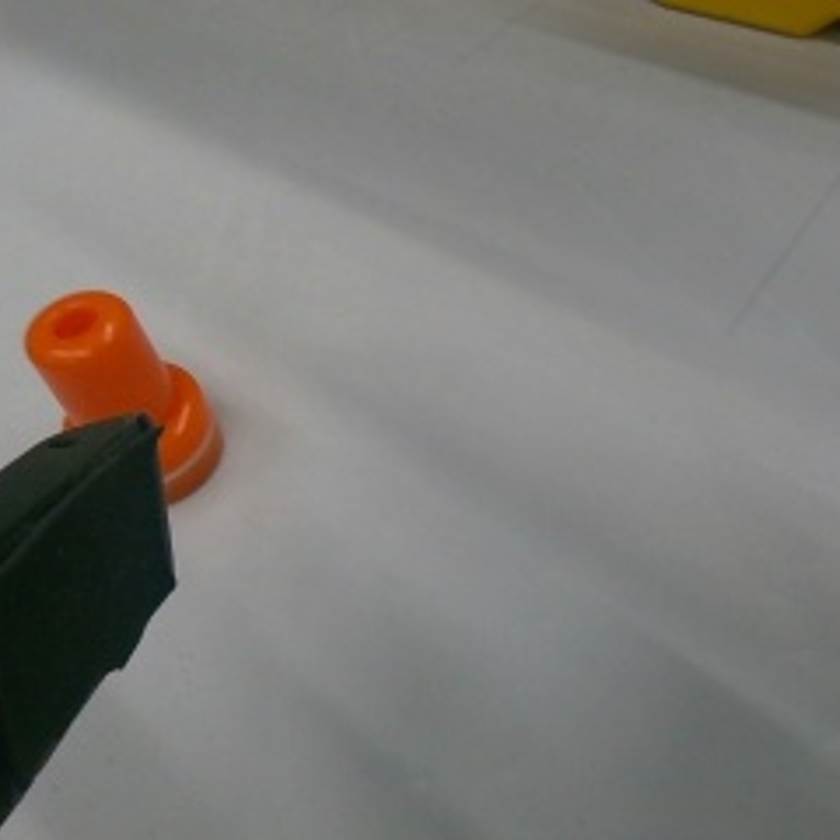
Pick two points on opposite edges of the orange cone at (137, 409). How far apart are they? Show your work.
True size ≈ 4.0 cm
Opposite edges: (47, 310), (202, 481)
Size in the image = √((202 - 47)² + (481 - 310)²) = 231 px
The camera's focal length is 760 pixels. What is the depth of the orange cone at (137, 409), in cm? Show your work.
Depth = focal length × true size / size in the image = 760 × 4.0 / 231 = 13.2 cm
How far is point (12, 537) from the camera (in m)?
0.065
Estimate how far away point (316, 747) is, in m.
0.117
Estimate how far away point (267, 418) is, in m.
0.157
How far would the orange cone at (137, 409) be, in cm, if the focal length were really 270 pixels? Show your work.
Depth = focal length × true size / size in the image = 270 × 4.0 / 231 = 4.7 cm
